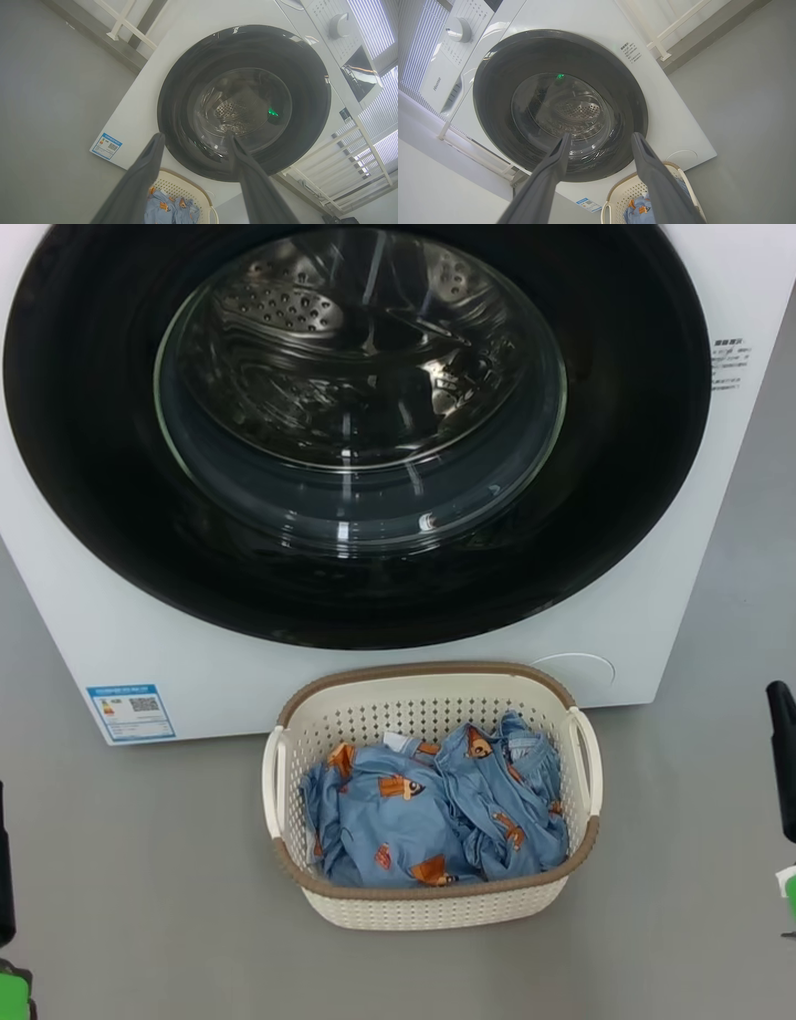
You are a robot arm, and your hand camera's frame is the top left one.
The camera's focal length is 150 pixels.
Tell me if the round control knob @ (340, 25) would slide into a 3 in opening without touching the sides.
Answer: Yes.
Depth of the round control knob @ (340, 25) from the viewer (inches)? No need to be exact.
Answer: About 13 in.
